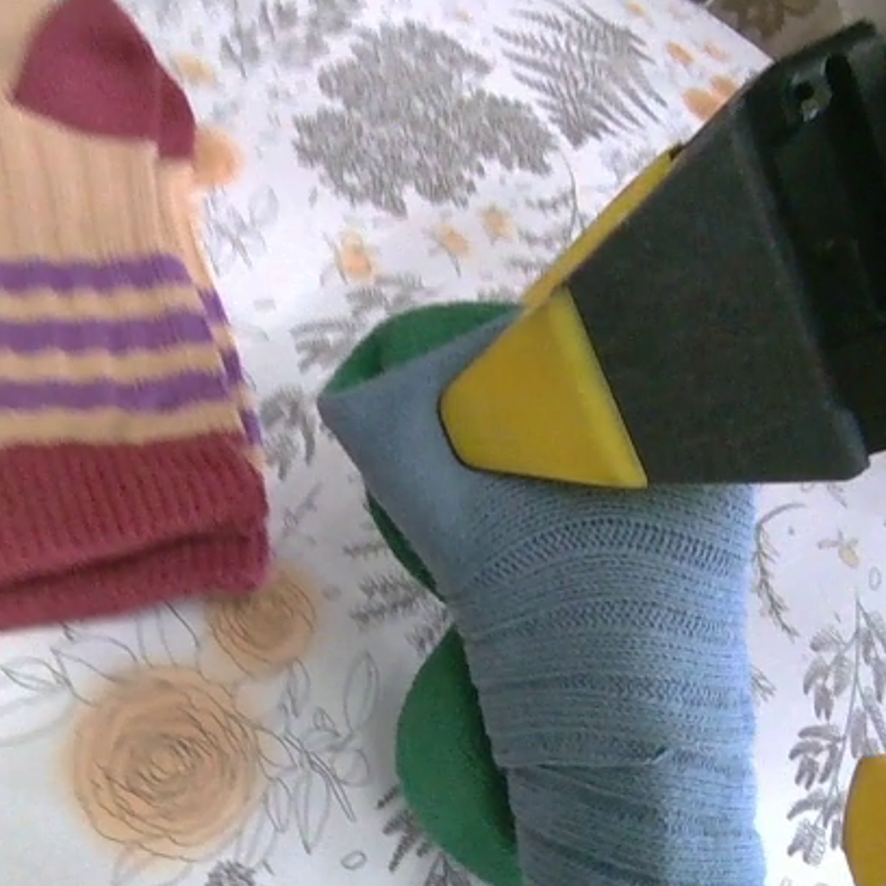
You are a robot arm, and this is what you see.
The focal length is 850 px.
[request] Would it be a mistake to describe the bunched blue-grey sock near (626, 672) as being to the left of the peach sock near (51, 346) in this photo?
[reply] yes
[request] Moving sideways at a steady speed, the bunched blue-grey sock near (626, 672) would exit the picture quickest by heading which way, left or right?
[reply] right
[request] If two balls were rolled at equal speed straight from the camera, one to the bunched blue-grey sock near (626, 672) and one to the peach sock near (51, 346), which object would be hit later, the bunched blue-grey sock near (626, 672) or the peach sock near (51, 346)?
[reply] the peach sock
[request] If depth keying removed only the more distant of the peach sock near (51, 346) and the bunched blue-grey sock near (626, 672), would the bunched blue-grey sock near (626, 672) stay in the picture?
[reply] yes
